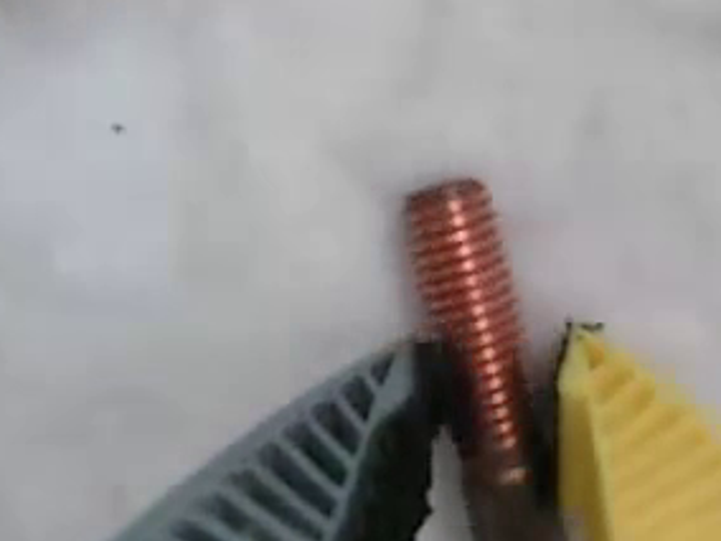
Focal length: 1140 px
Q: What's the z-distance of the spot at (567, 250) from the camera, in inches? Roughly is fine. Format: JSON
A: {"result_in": 5}
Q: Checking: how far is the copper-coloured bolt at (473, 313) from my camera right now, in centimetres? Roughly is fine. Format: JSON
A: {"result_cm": 12}
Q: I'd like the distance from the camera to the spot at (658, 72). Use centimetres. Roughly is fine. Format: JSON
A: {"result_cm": 12}
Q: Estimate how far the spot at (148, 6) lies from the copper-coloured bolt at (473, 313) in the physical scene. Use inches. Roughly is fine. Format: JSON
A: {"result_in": 2}
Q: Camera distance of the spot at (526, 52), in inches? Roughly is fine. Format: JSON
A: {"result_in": 5}
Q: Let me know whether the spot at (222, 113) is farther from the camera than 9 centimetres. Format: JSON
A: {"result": true}
